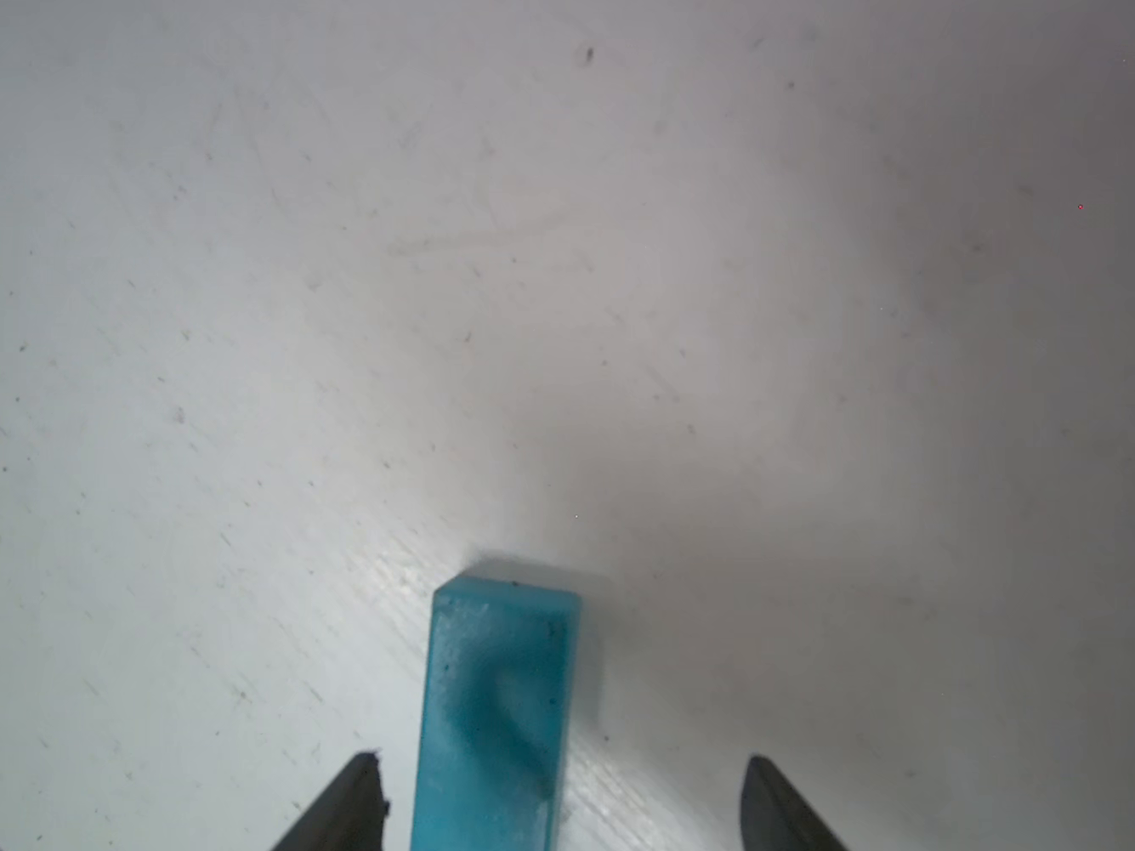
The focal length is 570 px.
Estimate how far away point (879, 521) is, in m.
0.12
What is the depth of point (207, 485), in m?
0.14
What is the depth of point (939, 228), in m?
0.11
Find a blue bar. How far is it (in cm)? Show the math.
Location: (501, 628)
Endpoints: (417, 775), (557, 790)
Apparent size = √((557 − 417)² + (790 − 775)²) = 141 px
Physical size ≈ 2.9 cm
Distance = focal length × physical size / apparent size = 570 × 2.9 / 141 = 11.7 cm
